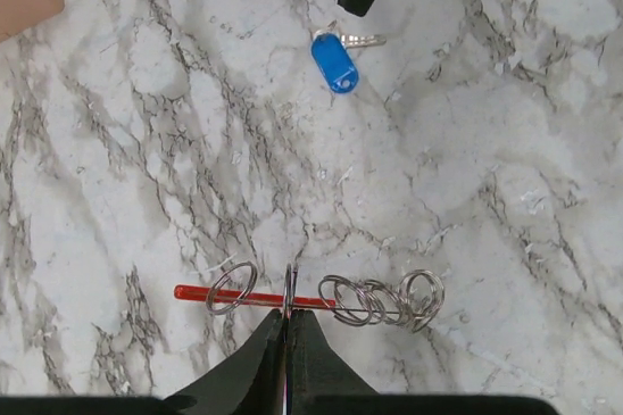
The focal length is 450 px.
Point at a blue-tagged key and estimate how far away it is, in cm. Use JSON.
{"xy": [329, 54], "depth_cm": 31.7}
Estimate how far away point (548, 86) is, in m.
0.279
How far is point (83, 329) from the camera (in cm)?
35.3
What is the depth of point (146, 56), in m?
0.370
